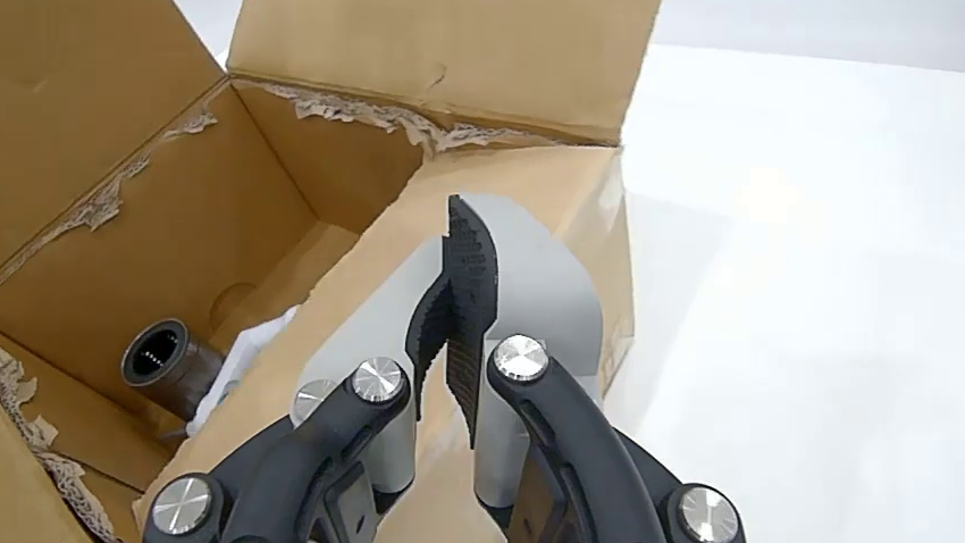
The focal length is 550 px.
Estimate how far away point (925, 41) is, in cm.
122.0
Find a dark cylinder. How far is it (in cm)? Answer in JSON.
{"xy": [170, 367], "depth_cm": 34.4}
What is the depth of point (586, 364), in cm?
9.2
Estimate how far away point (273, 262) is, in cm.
45.6
